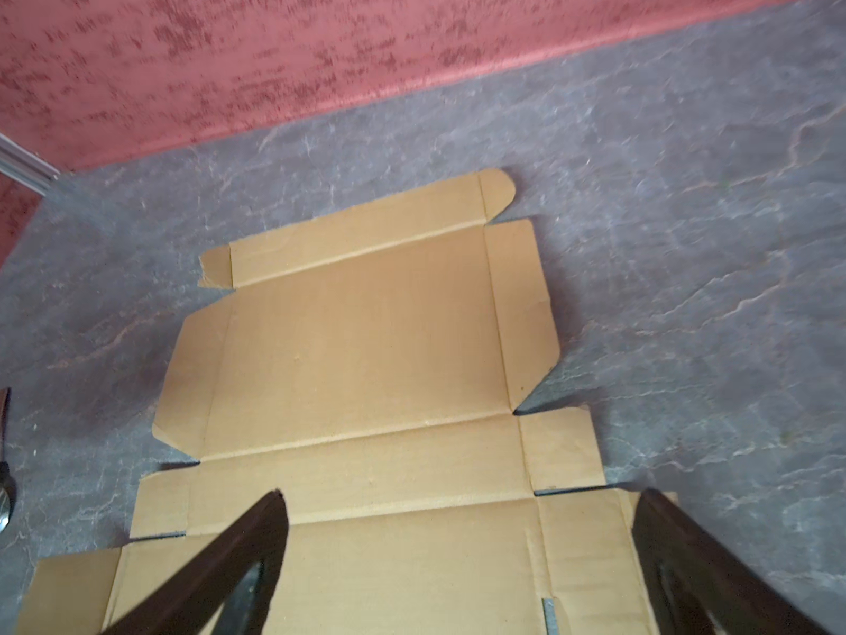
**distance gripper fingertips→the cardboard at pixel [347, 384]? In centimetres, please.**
Roughly 22.3 centimetres.

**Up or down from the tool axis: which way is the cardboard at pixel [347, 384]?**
Down.

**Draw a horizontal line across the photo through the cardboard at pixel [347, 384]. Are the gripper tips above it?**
No.

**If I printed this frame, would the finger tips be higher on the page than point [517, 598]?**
Yes.

